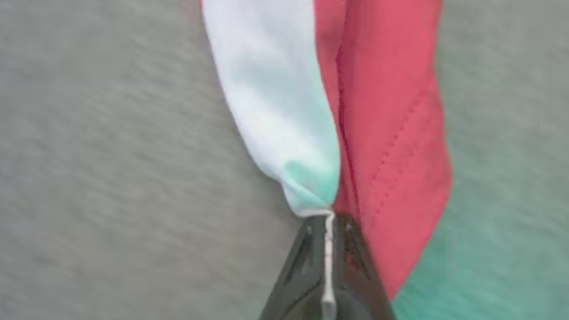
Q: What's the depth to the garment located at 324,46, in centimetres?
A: roughly 9.5 centimetres
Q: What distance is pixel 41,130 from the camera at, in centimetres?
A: roughly 10.4 centimetres
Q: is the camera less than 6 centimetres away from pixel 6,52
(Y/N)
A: N
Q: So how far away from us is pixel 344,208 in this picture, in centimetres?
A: roughly 9.6 centimetres
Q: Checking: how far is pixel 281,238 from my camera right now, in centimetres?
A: roughly 9.7 centimetres
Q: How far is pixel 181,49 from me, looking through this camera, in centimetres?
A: roughly 11.2 centimetres
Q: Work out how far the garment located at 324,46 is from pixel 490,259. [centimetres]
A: roughly 7.3 centimetres
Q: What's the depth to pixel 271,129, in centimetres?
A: roughly 9.7 centimetres
